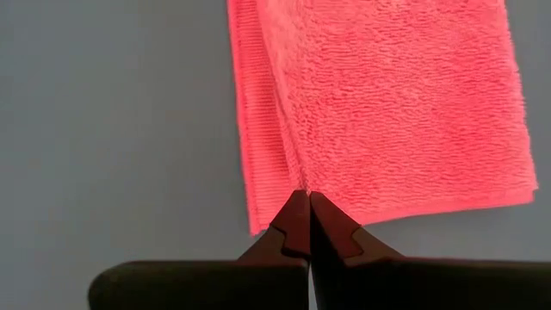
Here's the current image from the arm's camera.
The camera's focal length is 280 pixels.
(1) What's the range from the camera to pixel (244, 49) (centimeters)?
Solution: 17.1 cm.
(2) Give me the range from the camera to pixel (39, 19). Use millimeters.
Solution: 170 mm.
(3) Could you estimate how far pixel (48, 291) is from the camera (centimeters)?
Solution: 15.6 cm.
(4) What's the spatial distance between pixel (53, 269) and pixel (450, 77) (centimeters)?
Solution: 25.8 cm.
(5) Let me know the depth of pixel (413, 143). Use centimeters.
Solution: 16.5 cm.
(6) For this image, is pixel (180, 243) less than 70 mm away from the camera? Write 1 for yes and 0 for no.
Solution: 0
